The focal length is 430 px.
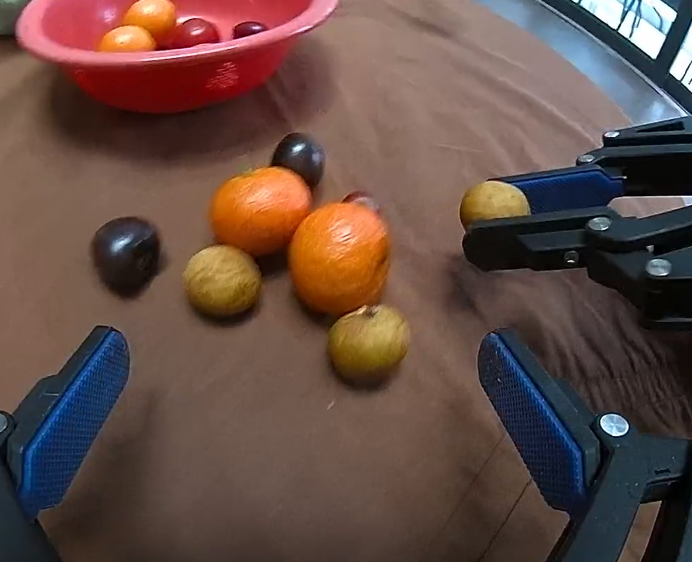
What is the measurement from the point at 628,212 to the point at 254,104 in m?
0.240

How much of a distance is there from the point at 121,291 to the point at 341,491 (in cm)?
11.1

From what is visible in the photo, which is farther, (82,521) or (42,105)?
(42,105)

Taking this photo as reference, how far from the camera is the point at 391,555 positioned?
0.400 feet

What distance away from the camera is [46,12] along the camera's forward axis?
0.173 meters

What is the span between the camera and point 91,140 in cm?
19.3

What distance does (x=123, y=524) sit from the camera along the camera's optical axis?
4.36 inches

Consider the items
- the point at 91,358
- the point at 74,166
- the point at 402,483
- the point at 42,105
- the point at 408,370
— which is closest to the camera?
the point at 91,358

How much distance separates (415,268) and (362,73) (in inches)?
6.07

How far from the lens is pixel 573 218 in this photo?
12.5 centimetres

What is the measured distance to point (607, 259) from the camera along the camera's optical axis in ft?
0.357

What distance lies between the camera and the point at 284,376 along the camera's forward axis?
15.0cm

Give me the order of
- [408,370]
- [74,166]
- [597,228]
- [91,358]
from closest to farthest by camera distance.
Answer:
[91,358] < [597,228] < [408,370] < [74,166]

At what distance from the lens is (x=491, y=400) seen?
11.0 centimetres

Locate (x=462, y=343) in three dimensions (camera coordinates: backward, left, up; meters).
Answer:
(-0.169, -0.047, -0.026)

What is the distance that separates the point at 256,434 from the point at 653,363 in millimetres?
188

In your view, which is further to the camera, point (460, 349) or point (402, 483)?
point (460, 349)

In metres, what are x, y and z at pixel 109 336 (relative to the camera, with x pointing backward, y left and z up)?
(-0.099, 0.060, -0.016)

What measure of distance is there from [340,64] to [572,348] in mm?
226

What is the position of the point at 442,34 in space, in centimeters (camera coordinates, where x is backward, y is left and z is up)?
(-32.1, -8.8, 20.7)

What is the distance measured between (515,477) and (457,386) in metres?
0.043

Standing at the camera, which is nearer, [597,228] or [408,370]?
[597,228]

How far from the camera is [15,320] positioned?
136 millimetres
